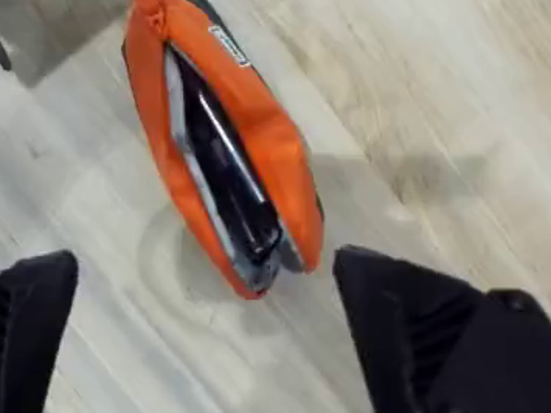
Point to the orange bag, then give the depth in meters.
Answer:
[219, 146], 0.413 meters

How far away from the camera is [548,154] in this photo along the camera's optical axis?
1.534 feet

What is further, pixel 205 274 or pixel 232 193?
pixel 205 274

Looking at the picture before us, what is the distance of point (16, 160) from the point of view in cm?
45.1

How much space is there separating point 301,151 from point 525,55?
0.654ft

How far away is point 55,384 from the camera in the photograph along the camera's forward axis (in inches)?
18.78

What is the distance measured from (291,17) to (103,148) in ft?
0.59

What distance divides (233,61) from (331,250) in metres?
0.18

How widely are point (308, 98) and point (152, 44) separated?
0.463 ft

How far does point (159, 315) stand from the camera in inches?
18.61

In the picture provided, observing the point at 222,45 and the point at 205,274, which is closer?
the point at 222,45

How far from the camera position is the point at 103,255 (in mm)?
464

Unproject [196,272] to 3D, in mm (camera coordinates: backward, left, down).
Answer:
(-469, 66, 55)

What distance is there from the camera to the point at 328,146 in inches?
18.11

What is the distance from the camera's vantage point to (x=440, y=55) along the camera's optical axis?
0.46 metres

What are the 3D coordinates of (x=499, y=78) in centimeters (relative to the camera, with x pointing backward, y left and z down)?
(-45.9, -16.7, -9.7)

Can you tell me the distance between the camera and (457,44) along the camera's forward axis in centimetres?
45.4

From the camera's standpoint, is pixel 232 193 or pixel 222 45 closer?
pixel 222 45
